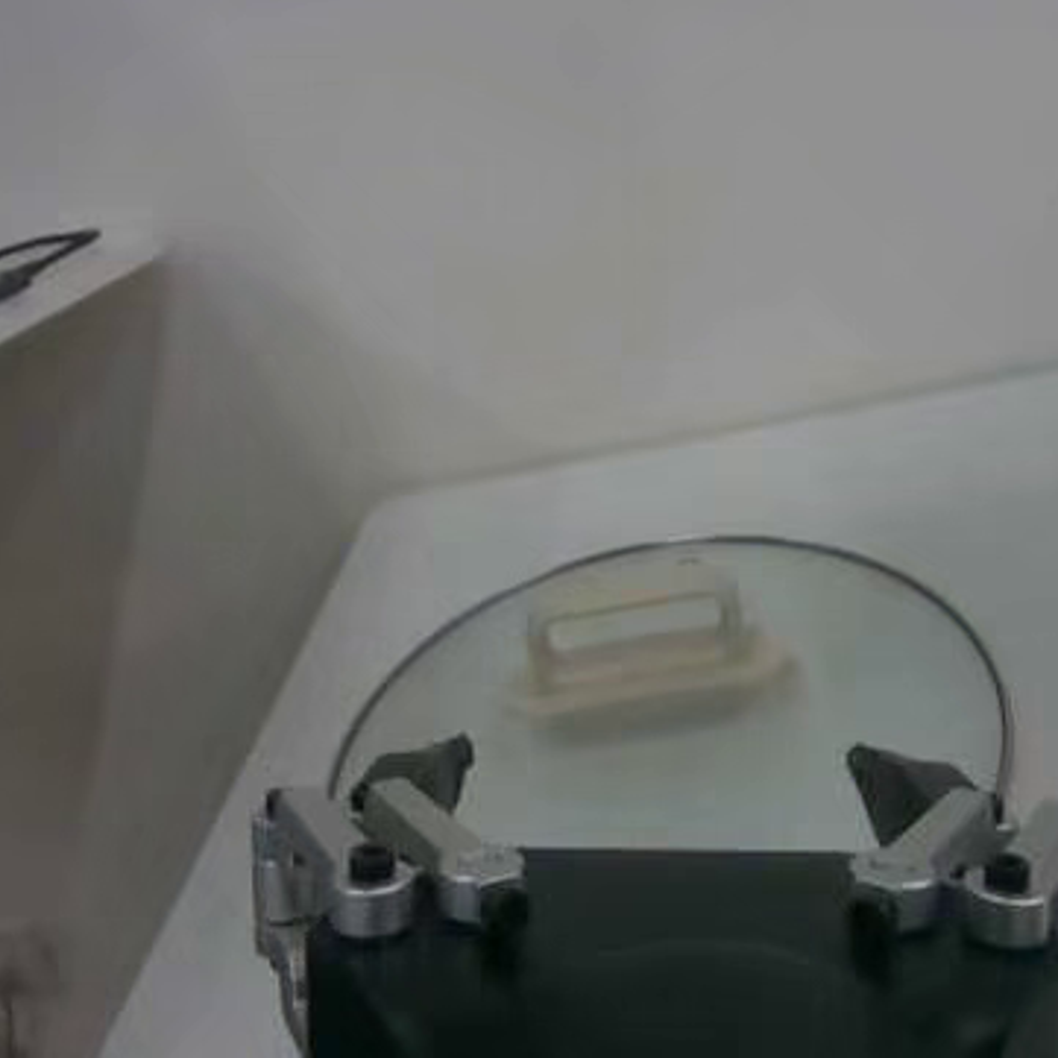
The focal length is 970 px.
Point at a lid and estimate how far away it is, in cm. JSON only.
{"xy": [663, 684], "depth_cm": 37.4}
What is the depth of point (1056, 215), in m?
0.580
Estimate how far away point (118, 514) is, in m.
0.665
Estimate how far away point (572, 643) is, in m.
0.380
